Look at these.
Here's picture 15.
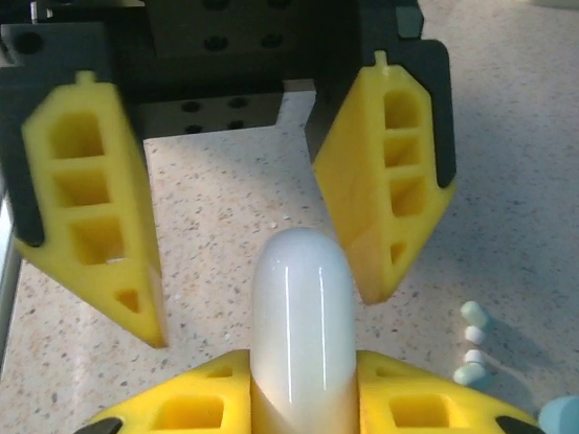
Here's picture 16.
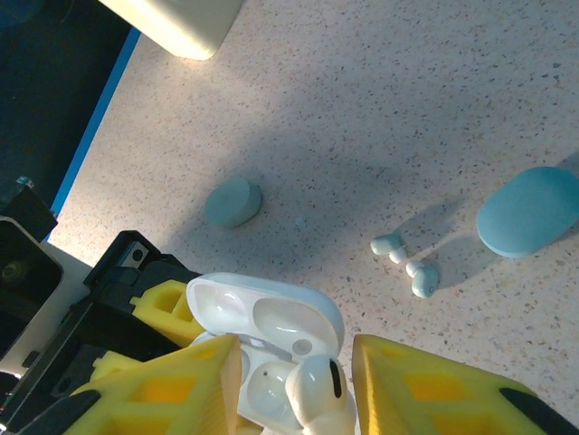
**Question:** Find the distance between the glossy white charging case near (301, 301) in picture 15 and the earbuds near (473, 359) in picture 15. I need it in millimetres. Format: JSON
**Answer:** {"answer_mm": 220}

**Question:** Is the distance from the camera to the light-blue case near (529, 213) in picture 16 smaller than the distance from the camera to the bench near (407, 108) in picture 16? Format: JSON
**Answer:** {"answer": true}

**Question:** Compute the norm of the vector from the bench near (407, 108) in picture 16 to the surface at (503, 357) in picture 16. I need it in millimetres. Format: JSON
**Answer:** {"answer_mm": 195}

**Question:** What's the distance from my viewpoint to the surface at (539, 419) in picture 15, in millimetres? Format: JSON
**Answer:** {"answer_mm": 241}

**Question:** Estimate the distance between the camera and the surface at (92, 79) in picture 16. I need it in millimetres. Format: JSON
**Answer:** {"answer_mm": 628}

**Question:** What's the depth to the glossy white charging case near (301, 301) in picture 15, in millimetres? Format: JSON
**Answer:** {"answer_mm": 77}

